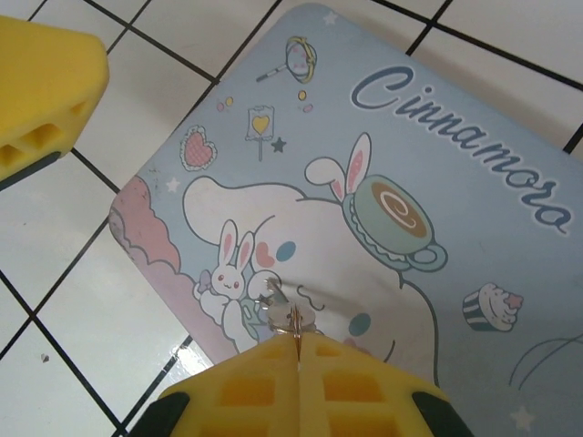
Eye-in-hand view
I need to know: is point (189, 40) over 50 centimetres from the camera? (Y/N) N.
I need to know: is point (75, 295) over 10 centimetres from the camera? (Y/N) Y.
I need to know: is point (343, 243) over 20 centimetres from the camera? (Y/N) N.
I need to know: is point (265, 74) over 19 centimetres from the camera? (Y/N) N.
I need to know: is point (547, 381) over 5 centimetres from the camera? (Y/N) Y.
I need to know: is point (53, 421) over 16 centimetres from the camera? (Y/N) Y.
